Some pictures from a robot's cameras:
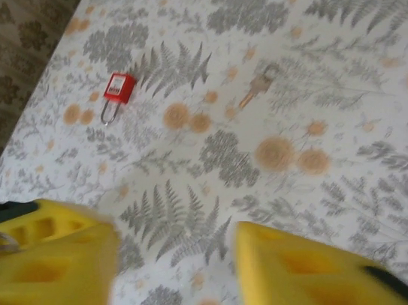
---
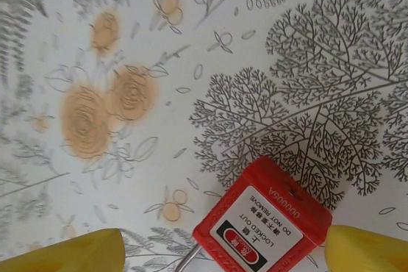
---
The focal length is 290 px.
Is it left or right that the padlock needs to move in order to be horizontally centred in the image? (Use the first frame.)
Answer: right
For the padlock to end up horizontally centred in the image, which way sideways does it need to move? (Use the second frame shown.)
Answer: left
